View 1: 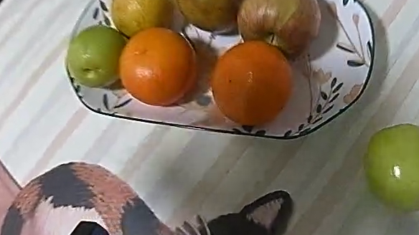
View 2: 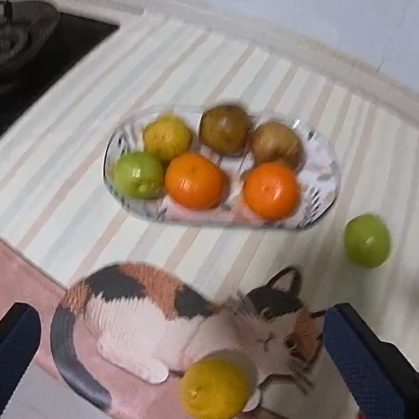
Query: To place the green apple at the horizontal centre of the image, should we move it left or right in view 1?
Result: Left.
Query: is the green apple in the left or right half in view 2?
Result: Left.
